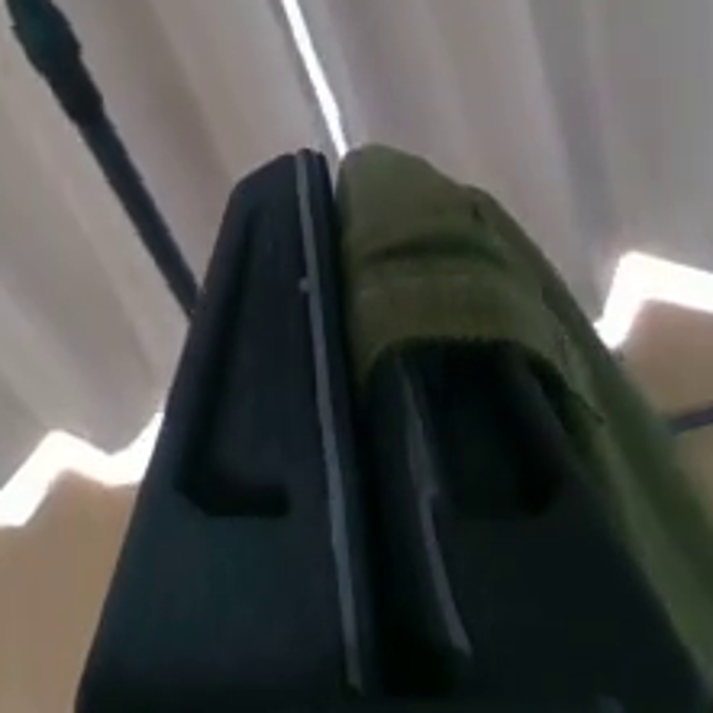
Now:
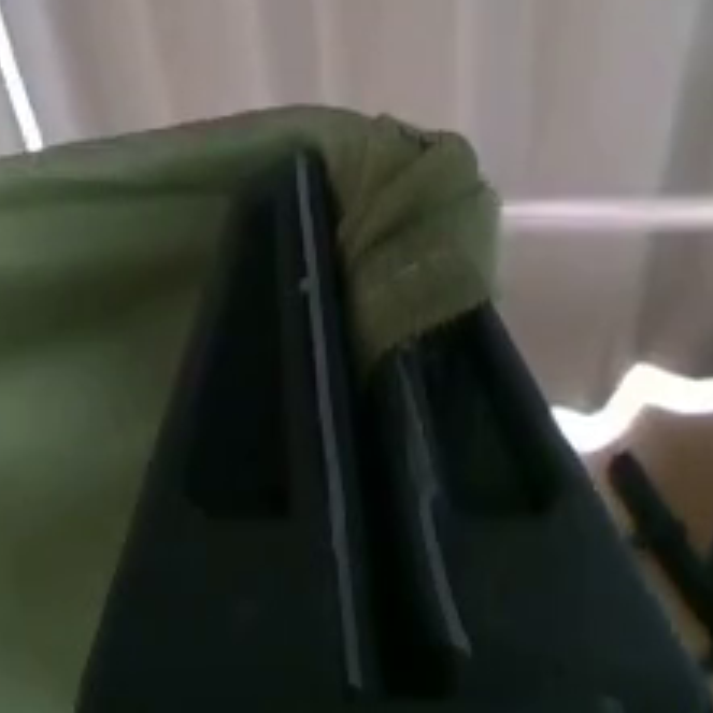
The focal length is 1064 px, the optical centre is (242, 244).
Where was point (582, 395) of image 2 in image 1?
out of view
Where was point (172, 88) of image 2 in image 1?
out of view
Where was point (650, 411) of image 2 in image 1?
out of view
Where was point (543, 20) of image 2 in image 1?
out of view
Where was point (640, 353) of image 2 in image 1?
out of view
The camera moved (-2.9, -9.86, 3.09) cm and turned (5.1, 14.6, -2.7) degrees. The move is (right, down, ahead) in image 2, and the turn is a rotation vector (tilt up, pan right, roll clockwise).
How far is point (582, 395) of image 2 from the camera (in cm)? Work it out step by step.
Match in image 1: out of view, so can't triangulate
Depth ≈ 128.6 cm
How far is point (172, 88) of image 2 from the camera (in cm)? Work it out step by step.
Match in image 1: out of view, so can't triangulate
Depth ≈ 90.9 cm
